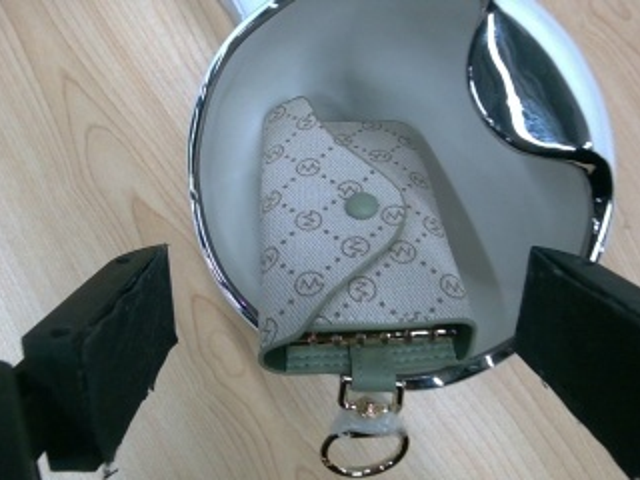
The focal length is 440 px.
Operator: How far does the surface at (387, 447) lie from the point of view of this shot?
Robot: The distance from the camera to the surface at (387, 447) comes out to 21.5 cm.
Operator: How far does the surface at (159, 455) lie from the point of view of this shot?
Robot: The distance from the camera to the surface at (159, 455) comes out to 20.3 cm.
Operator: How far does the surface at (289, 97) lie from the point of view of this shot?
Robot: The distance from the camera to the surface at (289, 97) comes out to 18.1 cm.
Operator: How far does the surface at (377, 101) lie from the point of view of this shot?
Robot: The distance from the camera to the surface at (377, 101) comes out to 18.8 cm.
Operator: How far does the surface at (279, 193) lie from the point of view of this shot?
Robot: The distance from the camera to the surface at (279, 193) comes out to 14.8 cm.
